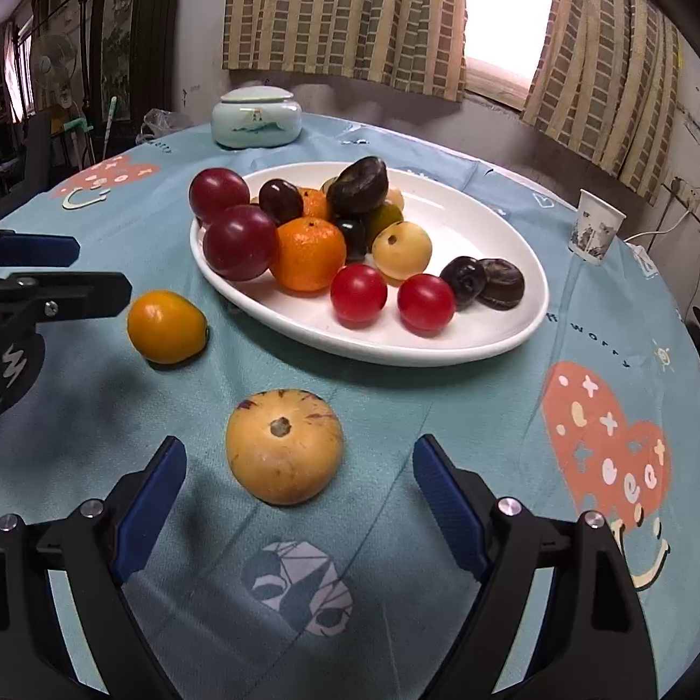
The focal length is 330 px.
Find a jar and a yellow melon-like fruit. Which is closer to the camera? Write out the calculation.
Jar: pixel (256, 119), depth ≈ 36.0 cm
Yellow melon-like fruit: pixel (285, 453), depth ≈ 11.1 cm
Depths: 11.1 < 36.0
Answer: yellow melon-like fruit
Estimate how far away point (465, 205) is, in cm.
25.9
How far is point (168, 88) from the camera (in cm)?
109.6
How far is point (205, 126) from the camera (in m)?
0.474
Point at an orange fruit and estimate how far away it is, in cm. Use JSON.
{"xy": [166, 326], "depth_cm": 14.6}
